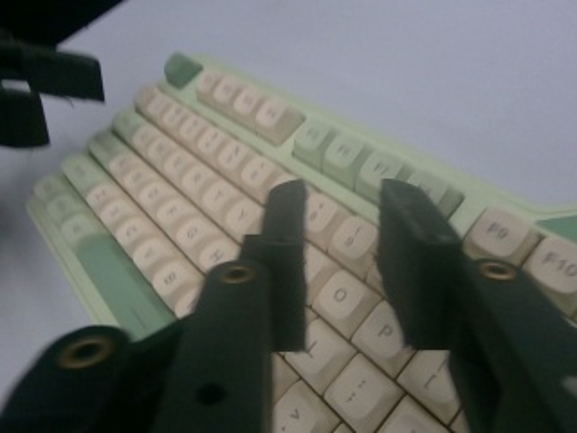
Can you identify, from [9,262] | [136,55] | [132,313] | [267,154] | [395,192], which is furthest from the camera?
[136,55]

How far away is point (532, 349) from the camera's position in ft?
0.173

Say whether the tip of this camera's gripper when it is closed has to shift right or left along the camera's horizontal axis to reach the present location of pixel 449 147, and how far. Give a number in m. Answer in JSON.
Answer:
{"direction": "right", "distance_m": 0.064}

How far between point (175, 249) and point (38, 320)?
0.333 feet

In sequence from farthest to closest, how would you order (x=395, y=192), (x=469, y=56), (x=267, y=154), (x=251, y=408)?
(x=469, y=56)
(x=267, y=154)
(x=395, y=192)
(x=251, y=408)

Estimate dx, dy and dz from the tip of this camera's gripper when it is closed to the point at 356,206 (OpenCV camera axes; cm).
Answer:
(1.0, -1.0, 3.8)

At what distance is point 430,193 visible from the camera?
0.132 metres

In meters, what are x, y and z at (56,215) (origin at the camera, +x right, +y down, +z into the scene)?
(-0.120, 0.000, 0.211)

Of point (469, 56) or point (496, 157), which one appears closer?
point (496, 157)

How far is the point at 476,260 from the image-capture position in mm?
76

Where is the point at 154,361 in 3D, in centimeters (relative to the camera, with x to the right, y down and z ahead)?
(-2.2, 2.4, 6.7)

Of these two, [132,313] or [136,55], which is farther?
[136,55]

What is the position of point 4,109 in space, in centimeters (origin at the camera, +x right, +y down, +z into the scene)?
(-11.3, -4.3, 16.3)

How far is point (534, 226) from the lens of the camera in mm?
114

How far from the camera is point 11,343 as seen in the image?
212 mm

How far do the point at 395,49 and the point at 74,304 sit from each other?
237 mm

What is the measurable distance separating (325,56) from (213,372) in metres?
0.250

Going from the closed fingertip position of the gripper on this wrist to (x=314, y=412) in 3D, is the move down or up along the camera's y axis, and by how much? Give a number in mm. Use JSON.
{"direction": "down", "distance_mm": 51}

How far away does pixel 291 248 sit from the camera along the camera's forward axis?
0.259ft

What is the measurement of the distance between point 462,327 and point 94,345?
0.213ft

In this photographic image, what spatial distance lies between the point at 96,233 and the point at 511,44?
0.244 m

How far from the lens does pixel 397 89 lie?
22.4cm

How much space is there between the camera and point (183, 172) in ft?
0.638

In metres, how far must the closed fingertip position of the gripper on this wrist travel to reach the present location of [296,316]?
0.036

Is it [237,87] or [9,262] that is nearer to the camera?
[237,87]

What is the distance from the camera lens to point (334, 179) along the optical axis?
0.161 m

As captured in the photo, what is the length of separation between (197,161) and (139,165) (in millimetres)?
37
